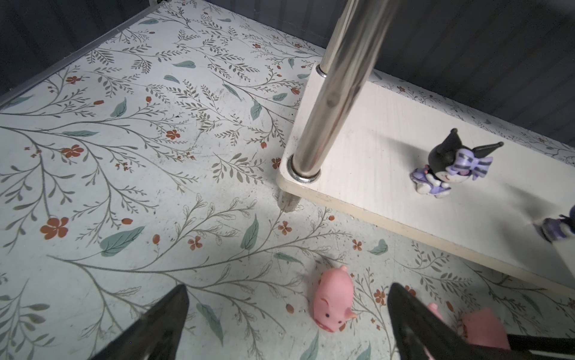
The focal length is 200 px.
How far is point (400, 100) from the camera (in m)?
0.278
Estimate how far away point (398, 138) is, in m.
0.233
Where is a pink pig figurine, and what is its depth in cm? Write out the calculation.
Location: (334, 294)
Endpoints: (313, 301), (353, 297)
Span in the image = √((353 − 313)² + (301 − 297)²) = 40 px
Physical span ≈ 3.4 cm
Depth = focal length × physical span ÷ span in the image = 200 × 3.4 ÷ 40 = 17.0 cm
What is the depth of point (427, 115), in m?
0.276
